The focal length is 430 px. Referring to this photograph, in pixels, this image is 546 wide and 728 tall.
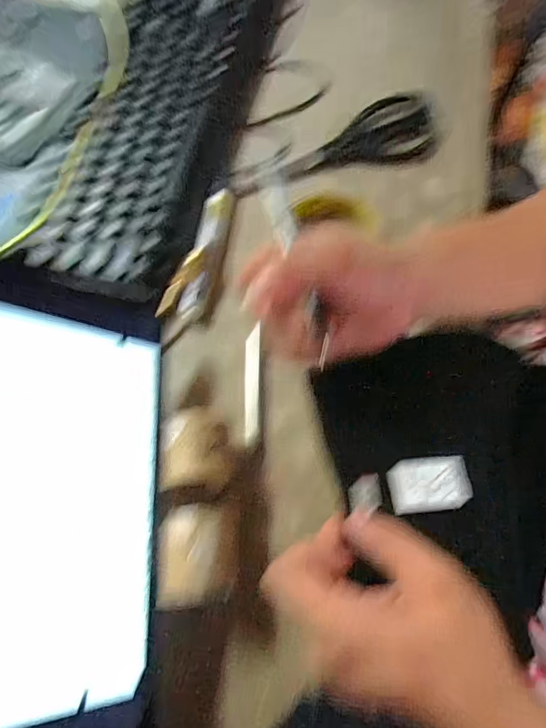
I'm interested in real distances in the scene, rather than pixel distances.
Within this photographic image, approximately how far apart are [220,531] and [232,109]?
14.44 inches

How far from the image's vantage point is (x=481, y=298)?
0.295 m

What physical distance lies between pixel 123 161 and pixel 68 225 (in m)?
0.074

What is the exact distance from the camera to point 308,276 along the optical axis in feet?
0.732

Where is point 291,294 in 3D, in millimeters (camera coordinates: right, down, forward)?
(10, -35, 224)

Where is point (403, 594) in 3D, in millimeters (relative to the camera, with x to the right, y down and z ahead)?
(58, 103, 180)

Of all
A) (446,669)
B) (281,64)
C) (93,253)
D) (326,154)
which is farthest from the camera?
(281,64)

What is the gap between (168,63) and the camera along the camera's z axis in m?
0.409

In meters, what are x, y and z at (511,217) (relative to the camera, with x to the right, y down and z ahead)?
(0.160, -0.097, 0.286)

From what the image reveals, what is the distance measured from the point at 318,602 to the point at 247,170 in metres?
0.350

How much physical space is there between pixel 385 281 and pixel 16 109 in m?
0.401

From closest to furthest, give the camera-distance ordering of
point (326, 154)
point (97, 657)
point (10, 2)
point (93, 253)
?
point (97, 657) → point (93, 253) → point (326, 154) → point (10, 2)

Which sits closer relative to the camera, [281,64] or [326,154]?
[326,154]

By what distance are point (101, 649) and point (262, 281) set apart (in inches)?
8.10

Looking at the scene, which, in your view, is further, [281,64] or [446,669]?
[281,64]

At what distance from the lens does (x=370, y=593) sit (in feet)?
0.598

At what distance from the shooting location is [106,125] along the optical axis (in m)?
0.382

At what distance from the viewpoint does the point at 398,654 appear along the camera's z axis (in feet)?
0.557

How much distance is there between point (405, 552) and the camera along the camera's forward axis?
0.196m

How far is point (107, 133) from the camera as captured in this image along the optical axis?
1.242 ft

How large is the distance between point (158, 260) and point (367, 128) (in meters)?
0.226

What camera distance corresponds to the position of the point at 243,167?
1.290 feet

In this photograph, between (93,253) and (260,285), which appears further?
(93,253)
